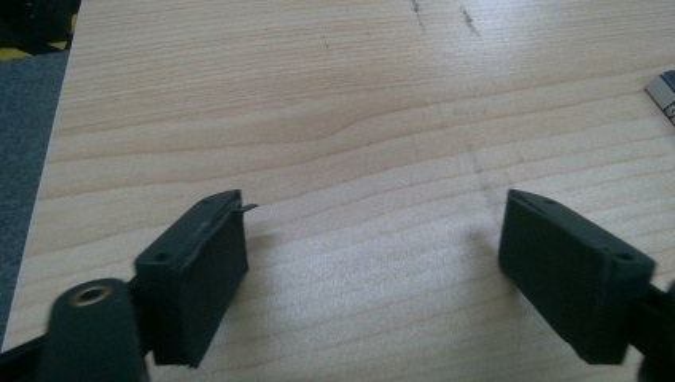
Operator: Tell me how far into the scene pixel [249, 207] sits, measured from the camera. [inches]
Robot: 4.4
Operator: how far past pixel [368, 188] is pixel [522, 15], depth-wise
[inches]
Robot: 1.4
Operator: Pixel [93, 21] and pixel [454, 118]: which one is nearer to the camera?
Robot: pixel [454, 118]
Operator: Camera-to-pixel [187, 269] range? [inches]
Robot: 2.4
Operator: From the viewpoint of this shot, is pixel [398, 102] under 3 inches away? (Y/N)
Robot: N
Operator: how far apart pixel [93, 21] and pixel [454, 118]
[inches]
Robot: 6.5
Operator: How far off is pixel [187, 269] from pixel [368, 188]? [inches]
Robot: 2.7
